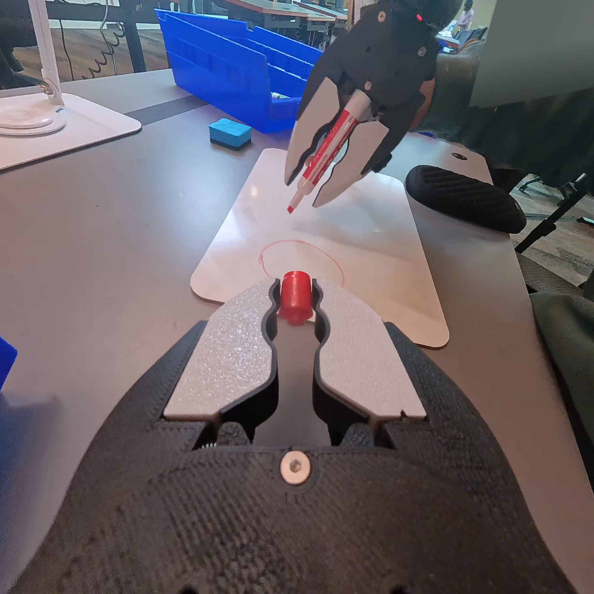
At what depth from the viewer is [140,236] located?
0.231m

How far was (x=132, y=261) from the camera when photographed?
0.694ft

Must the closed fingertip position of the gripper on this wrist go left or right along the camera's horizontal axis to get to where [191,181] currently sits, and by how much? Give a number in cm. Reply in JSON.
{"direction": "left", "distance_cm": 12.8}

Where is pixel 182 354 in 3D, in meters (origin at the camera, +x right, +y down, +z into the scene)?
(-0.037, 0.019, 0.080)

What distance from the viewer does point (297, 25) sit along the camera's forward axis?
296.5 cm

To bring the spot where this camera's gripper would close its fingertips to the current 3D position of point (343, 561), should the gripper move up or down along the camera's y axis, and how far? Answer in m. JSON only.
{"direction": "down", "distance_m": 0.050}

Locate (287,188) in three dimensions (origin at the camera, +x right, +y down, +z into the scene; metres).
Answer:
(-0.013, -0.145, 0.333)

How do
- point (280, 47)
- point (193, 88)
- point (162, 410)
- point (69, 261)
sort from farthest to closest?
1. point (280, 47)
2. point (193, 88)
3. point (69, 261)
4. point (162, 410)

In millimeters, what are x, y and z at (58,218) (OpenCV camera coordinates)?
(-217, -71, 226)

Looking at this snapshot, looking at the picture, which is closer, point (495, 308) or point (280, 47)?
point (495, 308)

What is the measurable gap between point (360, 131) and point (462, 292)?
0.191m

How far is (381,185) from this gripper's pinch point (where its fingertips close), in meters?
0.324

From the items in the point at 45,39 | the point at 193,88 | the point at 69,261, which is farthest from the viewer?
the point at 193,88

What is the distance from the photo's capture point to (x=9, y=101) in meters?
0.333

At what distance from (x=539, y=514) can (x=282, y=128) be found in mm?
569

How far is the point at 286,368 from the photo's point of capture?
177 millimetres

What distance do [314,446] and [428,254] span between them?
0.824ft

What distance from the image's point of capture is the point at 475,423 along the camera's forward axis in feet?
0.204

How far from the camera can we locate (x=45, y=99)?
351mm

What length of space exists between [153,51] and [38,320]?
4.720 metres

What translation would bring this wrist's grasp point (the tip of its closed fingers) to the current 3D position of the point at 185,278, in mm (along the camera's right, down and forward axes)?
(-94, -7, 66)

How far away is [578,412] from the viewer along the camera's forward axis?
180mm

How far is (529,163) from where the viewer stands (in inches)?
11.42

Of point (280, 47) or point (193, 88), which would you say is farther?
point (280, 47)

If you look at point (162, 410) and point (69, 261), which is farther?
point (69, 261)

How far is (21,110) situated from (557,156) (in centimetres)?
63.5

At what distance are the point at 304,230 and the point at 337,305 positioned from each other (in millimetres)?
196
